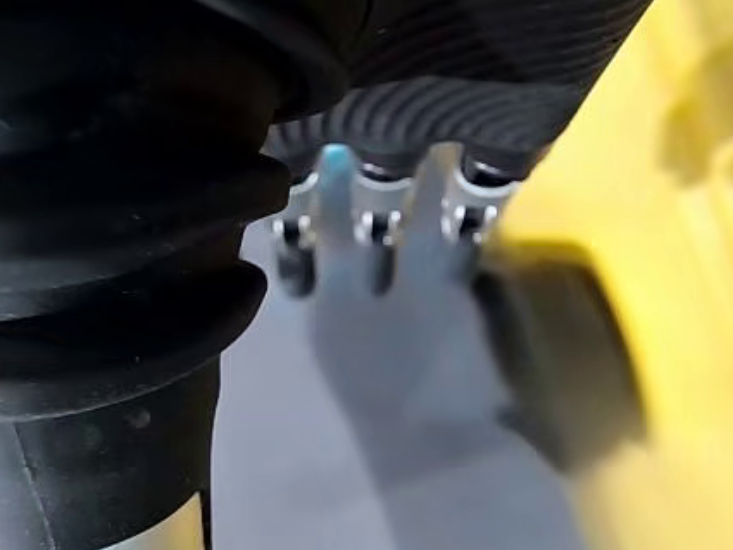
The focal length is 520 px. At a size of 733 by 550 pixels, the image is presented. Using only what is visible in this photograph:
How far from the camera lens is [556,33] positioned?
0.277ft

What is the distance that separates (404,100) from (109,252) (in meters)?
0.06

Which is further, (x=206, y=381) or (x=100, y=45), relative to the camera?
(x=206, y=381)

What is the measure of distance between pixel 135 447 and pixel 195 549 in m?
0.03

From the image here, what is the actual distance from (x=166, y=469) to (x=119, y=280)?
0.097 feet

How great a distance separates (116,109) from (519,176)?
4.56 inches

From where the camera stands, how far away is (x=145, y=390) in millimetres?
59

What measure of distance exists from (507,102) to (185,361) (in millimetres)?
71

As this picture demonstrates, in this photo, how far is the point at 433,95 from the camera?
3.68 inches

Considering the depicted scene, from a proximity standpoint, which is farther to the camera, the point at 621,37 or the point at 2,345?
the point at 621,37

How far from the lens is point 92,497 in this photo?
0.210ft

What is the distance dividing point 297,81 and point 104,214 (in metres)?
0.03

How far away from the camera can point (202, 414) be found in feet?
0.24

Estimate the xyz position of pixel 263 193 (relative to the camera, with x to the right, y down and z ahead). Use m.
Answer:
(-0.013, -0.010, 0.066)

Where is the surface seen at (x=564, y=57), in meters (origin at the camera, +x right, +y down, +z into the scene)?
(0.030, -0.033, 0.090)

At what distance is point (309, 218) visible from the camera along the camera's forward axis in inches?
6.71

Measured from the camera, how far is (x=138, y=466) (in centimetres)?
6.6

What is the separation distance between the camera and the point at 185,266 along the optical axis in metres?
0.06

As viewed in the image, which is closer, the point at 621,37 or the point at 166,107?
the point at 166,107

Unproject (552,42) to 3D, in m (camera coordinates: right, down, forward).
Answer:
(0.027, -0.033, 0.086)

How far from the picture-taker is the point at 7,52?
0.04m
